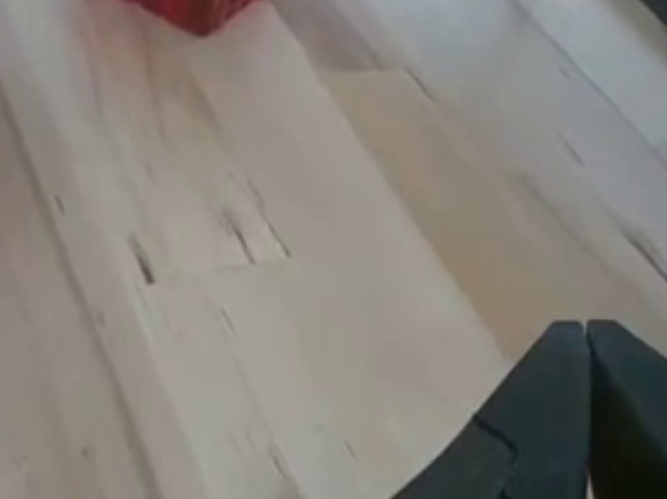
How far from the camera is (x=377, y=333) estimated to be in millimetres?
219

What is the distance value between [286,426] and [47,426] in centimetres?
4.9

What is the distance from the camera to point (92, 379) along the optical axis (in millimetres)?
192

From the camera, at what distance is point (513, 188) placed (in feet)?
0.906

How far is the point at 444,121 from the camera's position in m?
0.293

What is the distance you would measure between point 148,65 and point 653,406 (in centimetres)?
22.7

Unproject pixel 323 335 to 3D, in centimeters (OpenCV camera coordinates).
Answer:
(-0.2, 2.2, 21.4)

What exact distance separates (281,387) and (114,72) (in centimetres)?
12.0

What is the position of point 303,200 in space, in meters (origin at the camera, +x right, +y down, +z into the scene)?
(-0.008, -0.015, 0.246)

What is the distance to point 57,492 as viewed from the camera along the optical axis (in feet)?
0.572

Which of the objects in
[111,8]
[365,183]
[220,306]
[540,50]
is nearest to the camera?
[220,306]

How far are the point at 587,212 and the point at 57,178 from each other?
16.9cm

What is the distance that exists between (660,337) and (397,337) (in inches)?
3.56

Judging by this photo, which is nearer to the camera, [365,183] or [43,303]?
[43,303]

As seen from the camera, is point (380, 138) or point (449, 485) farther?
point (380, 138)

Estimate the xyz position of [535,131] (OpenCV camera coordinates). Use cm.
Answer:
(7.9, -4.6, 30.4)

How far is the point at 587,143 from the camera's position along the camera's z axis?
309mm

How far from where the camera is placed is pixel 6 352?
19.2 cm

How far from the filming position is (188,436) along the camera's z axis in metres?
0.188

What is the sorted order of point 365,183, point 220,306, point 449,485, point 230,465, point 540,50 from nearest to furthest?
point 449,485
point 230,465
point 220,306
point 365,183
point 540,50

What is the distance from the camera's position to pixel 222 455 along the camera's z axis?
0.611ft

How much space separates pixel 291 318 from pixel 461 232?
6.8 centimetres

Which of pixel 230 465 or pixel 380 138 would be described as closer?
pixel 230 465
